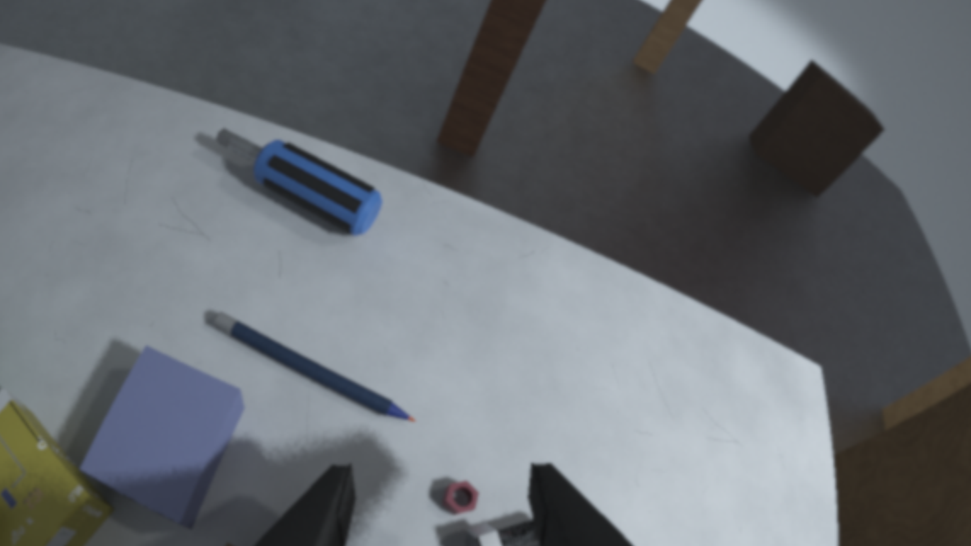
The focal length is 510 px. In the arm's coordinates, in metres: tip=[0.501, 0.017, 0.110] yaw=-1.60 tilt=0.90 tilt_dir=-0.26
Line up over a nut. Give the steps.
Nut: pixel (466, 490)
Going straight down, the gripper lands at: (414, 502)
Gap right in the image ~ 0.021 m
Gap up in the image ~ 0.006 m
Image right, in the arm's axes = (cos(yaw), sin(yaw)) = (cos(-1.60), sin(-1.60)) = (-0.029, -1.000)
Image up, in the arm's axes = (-sin(yaw), cos(yaw)) = (1.000, -0.029)
Move = gap right * image right + gap up * image up = 0.021 * (-0.029, -1.000) + 0.006 * (1.000, -0.029) = (0.005, -0.021) m
New position = tip + move = (0.501, 0.017) + (0.005, -0.021) = (0.506, -0.004) m
Distance to move = sqrt(0.005**2 + (-0.021)**2) = 0.022 m
Lined up before moving (within 0.02 m)? 0.022 >= 0.02, so no
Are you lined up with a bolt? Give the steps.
Bolt: pixel (494, 543)
Going straight down, the gripper lands at: (414, 502)
Gap right in the image ~ 0.028 m
Gap up in the image ~ -0.018 m
Image right, in the arm's axes = (cos(yaw), sin(yaw)) = (cos(-1.60), sin(-1.60)) = (-0.029, -1.000)
Image up, in the arm's axes = (-sin(yaw), cos(yaw)) = (1.000, -0.029)
Move = gap right * image right + gap up * image up = 0.028 * (-0.029, -1.000) + (-0.018) * (1.000, -0.029) = (-0.019, -0.027) m
New position = tip + move = (0.501, 0.017) + (-0.019, -0.027) = (0.482, -0.010) m
Distance to move = sqrt((-0.019)**2 + (-0.027)**2) = 0.033 m
Lined up (within 0.02 m)? 0.033 >= 0.02, so no
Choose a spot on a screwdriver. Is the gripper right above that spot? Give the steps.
Screwdriver: pixel (310, 182)
Going straight down, the gripper lands at: (414, 502)
Gap right in the image ~ -0.062 m
Gap up in the image ~ 0.141 m
Image right, in the arm's axes = (cos(yaw), sin(yaw)) = (cos(-1.60), sin(-1.60)) = (-0.029, -1.000)
Image up, in the arm's axes = (-sin(yaw), cos(yaw)) = (1.000, -0.029)
Move = gap right * image right + gap up * image up = -0.062 * (-0.029, -1.000) + 0.141 * (1.000, -0.029) = (0.143, 0.058) m
New position = tip + move = (0.501, 0.017) + (0.143, 0.058) = (0.644, 0.075) m
Distance to move = sqrt(0.143**2 + 0.058**2) = 0.154 m
Lined up (within 0.02 m)? 0.154 >= 0.02, so no
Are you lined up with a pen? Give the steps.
Pen: pixel (308, 368)
Going straight down, the gripper lands at: (414, 502)
Gap right in the image ~ -0.049 m
Gap up in the image ~ 0.052 m
Image right, in the arm's axes = (cos(yaw), sin(yaw)) = (cos(-1.60), sin(-1.60)) = (-0.029, -1.000)
Image up, in the arm's axes = (-sin(yaw), cos(yaw)) = (1.000, -0.029)
Move = gap right * image right + gap up * image up = -0.049 * (-0.029, -1.000) + 0.052 * (1.000, -0.029) = (0.053, 0.047) m
New position = tip + move = (0.501, 0.017) + (0.053, 0.047) = (0.554, 0.064) m
Distance to move = sqrt(0.053**2 + 0.047**2) = 0.071 m
Lined up (within 0.02 m)? 0.071 >= 0.02, so no
